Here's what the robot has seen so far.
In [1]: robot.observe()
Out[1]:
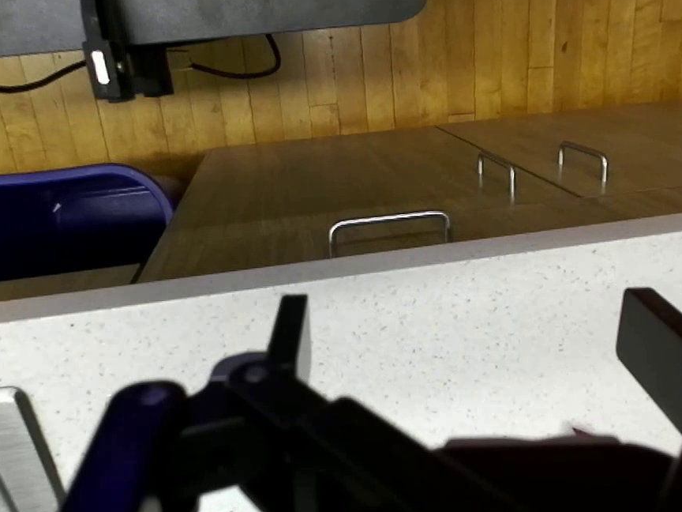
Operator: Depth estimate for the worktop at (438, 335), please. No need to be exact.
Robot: 395 millimeters
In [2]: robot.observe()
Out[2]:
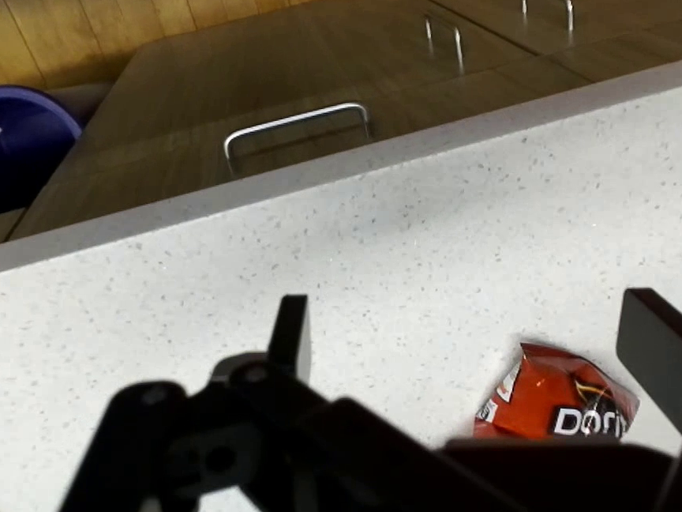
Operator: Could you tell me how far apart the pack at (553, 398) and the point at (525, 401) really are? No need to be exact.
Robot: 18 millimeters
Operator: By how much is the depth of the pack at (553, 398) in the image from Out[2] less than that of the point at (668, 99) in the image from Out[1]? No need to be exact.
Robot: 915 millimeters
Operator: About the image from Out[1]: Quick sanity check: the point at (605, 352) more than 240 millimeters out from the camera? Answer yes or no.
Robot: Yes
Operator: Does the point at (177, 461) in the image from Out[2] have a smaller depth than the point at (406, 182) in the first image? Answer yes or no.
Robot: Yes
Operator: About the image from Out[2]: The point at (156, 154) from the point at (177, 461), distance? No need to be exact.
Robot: 428 millimeters
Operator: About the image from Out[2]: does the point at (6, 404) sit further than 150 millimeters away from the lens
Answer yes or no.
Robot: Yes
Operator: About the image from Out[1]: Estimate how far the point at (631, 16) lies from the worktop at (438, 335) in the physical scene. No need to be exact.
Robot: 1151 millimeters
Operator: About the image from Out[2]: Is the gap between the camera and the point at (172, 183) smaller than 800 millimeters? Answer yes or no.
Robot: Yes
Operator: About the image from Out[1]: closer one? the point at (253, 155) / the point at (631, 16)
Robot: The point at (253, 155)
